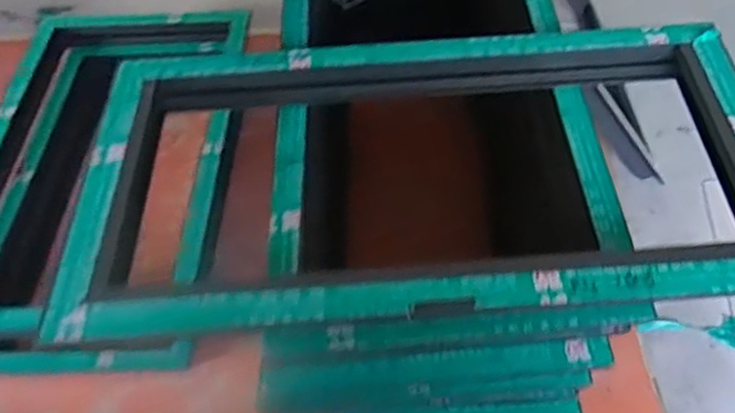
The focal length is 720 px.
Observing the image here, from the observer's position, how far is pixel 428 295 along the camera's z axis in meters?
0.84

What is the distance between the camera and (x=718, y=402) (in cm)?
150.7

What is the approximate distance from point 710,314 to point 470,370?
2.925 ft

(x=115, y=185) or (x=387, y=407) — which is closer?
(x=115, y=185)

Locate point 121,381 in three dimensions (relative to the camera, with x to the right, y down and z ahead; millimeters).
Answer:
(-504, 363, 1574)

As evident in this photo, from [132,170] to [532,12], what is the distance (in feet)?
2.44

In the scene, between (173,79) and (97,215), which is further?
(173,79)

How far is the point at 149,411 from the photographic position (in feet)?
5.12

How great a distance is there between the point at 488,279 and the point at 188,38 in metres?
1.54

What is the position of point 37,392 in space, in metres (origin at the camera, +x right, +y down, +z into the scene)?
(-0.676, 0.383, 1.584)

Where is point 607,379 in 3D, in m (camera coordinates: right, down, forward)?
(0.522, 0.373, 1.533)

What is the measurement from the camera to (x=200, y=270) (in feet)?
5.08

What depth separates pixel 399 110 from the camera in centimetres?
177.6

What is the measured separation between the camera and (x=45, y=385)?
5.202 feet

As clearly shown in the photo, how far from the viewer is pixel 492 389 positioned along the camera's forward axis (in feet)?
3.64

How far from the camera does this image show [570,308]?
0.86 metres

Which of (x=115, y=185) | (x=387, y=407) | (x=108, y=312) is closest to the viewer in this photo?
(x=108, y=312)

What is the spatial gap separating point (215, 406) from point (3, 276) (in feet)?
1.93

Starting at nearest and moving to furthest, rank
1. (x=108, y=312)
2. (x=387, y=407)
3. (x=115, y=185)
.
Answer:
1. (x=108, y=312)
2. (x=115, y=185)
3. (x=387, y=407)

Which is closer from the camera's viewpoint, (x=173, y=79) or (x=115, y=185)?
(x=115, y=185)

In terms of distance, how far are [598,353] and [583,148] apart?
300 mm

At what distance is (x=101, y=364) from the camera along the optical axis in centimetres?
157.8

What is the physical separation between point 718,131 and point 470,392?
536 millimetres
